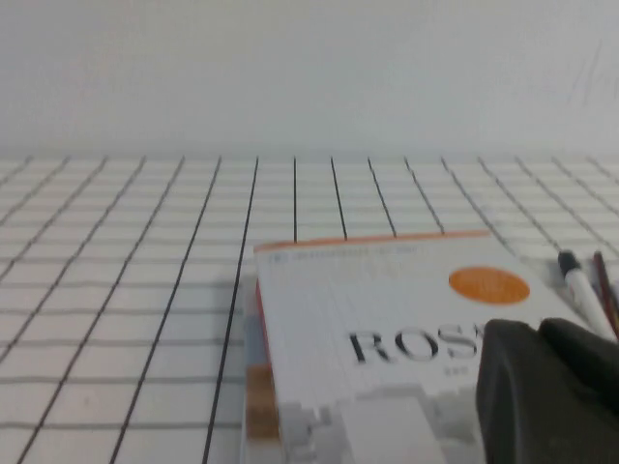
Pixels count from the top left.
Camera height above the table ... 24 centimeters
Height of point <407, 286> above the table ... 4 centimeters
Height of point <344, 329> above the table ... 5 centimeters
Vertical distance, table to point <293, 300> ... 4 centimeters
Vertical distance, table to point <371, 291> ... 4 centimeters
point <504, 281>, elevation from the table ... 5 centimeters
